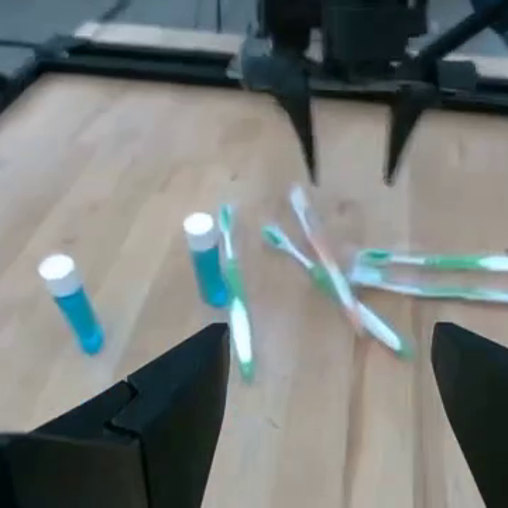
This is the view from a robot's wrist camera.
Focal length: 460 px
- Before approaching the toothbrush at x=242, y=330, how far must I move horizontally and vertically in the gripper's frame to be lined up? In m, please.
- 0.049 meters to the left; 0.133 meters down
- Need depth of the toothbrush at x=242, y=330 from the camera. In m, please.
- 0.385 meters
